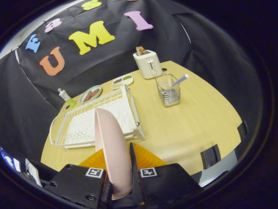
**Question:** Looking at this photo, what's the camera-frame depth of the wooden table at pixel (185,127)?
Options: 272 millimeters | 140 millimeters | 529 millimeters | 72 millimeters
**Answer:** 272 millimeters

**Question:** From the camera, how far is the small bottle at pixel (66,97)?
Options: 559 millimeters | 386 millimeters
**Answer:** 559 millimeters

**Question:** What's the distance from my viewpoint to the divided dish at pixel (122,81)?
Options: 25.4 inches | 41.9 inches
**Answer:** 25.4 inches

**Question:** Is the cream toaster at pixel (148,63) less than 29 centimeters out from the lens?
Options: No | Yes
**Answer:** No

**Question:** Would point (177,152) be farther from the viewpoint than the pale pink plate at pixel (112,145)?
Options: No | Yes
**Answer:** Yes

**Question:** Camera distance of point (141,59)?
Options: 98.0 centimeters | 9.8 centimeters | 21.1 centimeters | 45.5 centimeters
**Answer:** 45.5 centimeters

